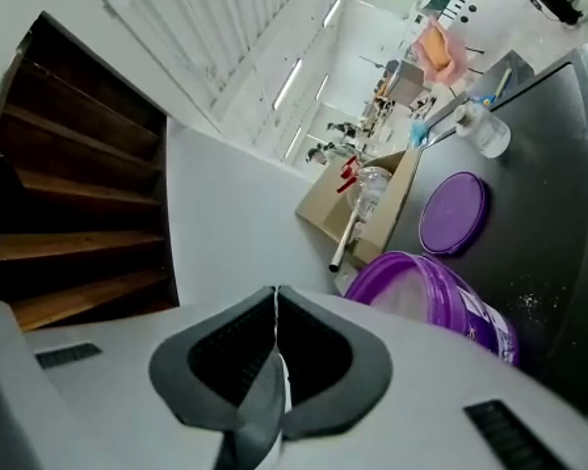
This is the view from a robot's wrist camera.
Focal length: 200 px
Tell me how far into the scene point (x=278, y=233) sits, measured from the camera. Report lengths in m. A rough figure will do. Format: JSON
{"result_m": 1.48}

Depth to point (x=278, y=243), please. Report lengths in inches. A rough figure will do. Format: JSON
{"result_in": 58}

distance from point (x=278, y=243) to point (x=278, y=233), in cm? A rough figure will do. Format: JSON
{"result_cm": 8}

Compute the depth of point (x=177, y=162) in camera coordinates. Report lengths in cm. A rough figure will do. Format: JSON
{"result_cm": 140}

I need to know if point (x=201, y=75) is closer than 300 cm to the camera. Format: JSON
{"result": true}

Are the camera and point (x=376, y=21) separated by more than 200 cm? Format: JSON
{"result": true}

